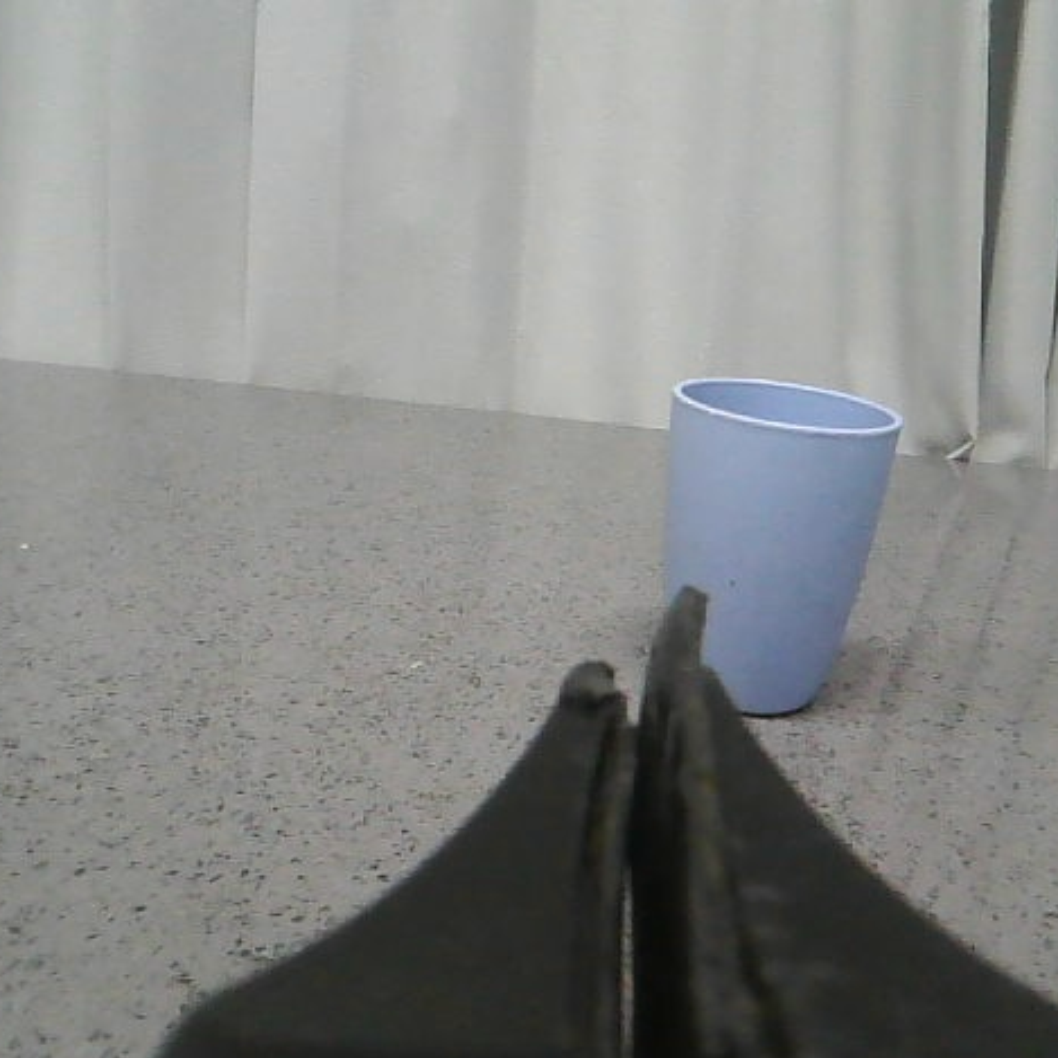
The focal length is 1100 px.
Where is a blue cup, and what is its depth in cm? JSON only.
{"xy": [779, 544], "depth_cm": 35.3}
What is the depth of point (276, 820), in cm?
29.3
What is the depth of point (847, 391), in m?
0.803
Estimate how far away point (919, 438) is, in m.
0.816
